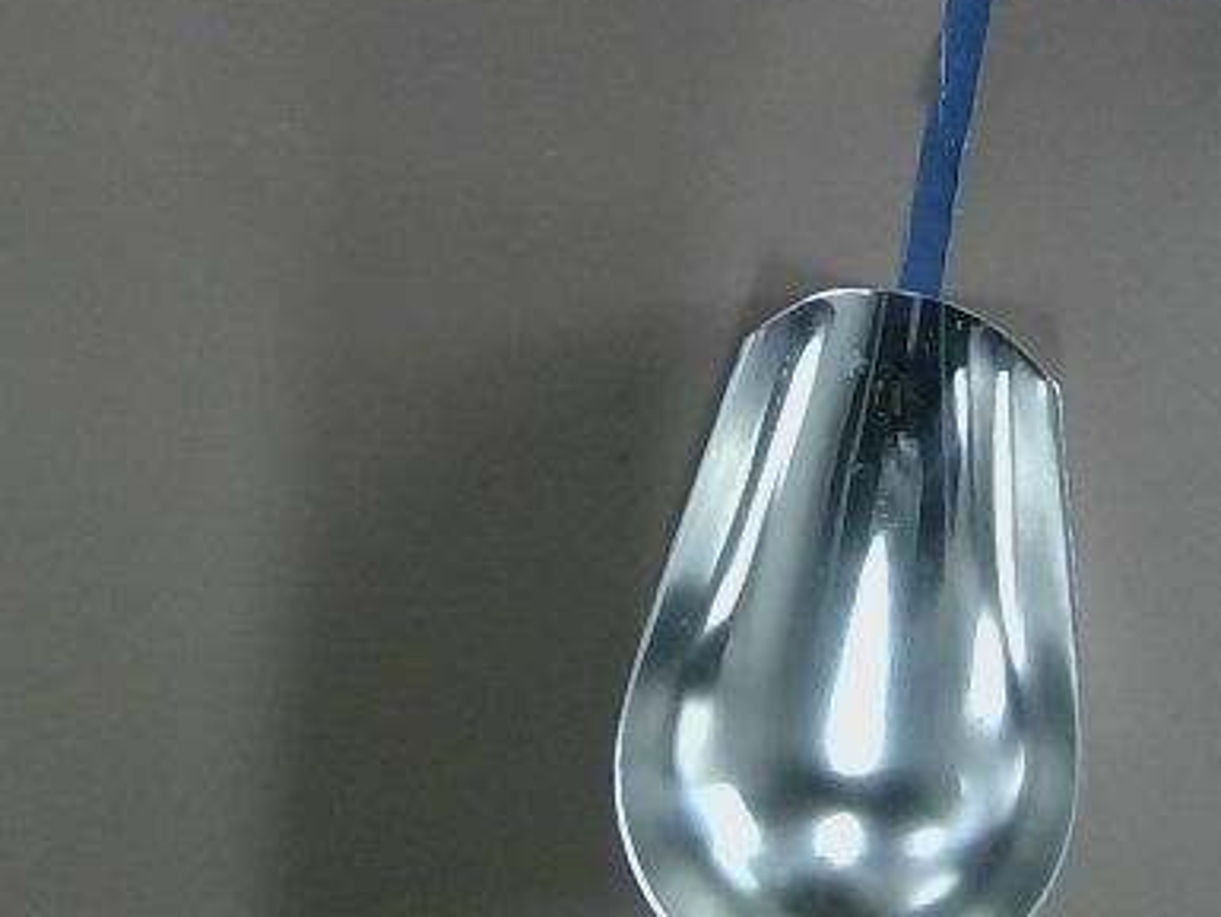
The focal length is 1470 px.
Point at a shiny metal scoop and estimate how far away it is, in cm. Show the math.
Location: (845, 734)
Endpoints: (642, 650), (1073, 650)
Span in the image = 1073 - 642 = 431 px
True span ≈ 9.3 cm
Depth = focal length · true span / span in the image = 1470 · 9.3 / 431 = 31.7 cm
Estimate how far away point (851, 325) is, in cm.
32.3
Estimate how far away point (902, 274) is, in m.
0.334
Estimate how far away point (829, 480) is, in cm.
31.8
